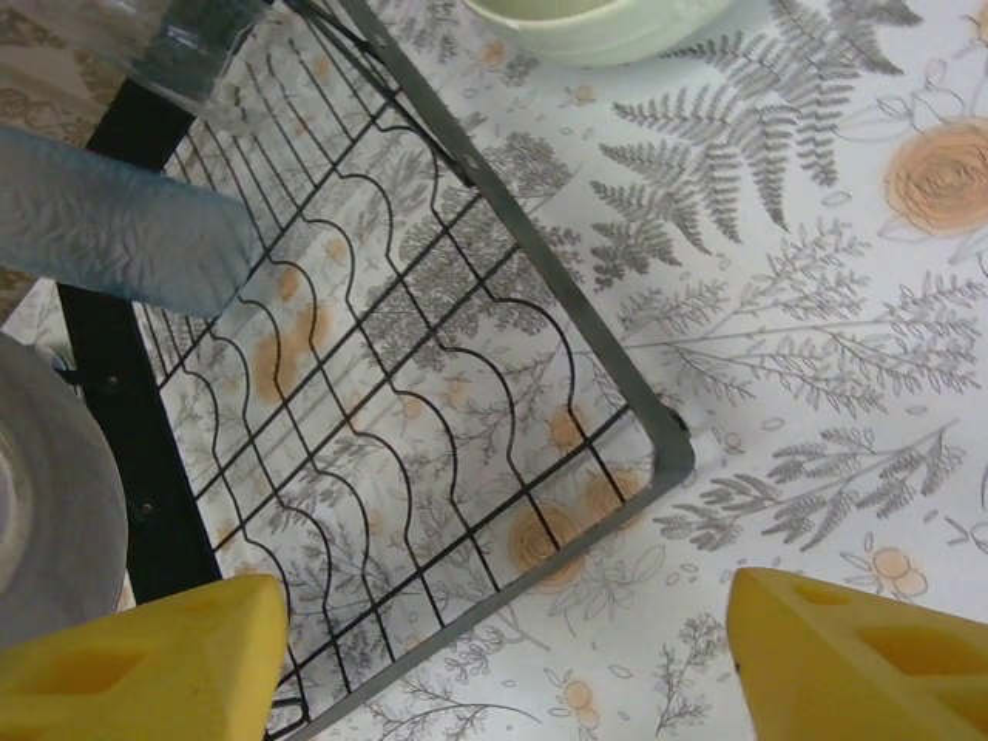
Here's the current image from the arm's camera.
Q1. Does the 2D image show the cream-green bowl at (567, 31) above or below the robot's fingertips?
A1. above

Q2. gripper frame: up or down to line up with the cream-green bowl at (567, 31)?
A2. up

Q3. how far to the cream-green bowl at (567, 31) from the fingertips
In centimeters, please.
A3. 21.2

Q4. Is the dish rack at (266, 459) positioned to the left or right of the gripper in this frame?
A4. left

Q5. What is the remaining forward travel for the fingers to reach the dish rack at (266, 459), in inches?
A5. 10.3

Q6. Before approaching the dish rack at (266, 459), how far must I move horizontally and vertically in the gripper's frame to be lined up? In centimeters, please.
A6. left by 15.0; down by 14.6

